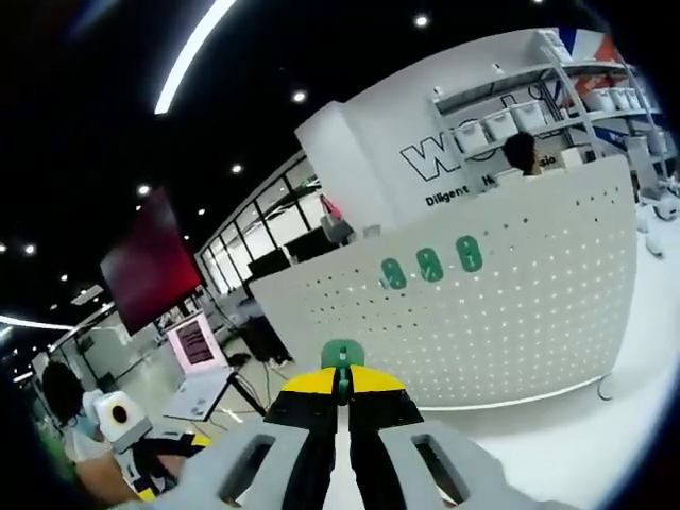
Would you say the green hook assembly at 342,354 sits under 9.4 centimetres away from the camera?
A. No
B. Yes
A

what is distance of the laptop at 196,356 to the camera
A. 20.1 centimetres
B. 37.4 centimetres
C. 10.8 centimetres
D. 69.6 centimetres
D

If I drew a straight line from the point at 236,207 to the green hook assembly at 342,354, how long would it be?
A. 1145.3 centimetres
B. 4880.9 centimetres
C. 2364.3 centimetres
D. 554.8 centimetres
D

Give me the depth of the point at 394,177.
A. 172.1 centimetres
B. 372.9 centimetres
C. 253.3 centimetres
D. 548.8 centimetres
C

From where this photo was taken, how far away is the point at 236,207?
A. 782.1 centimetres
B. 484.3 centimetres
B

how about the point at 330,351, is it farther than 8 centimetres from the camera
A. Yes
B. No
A

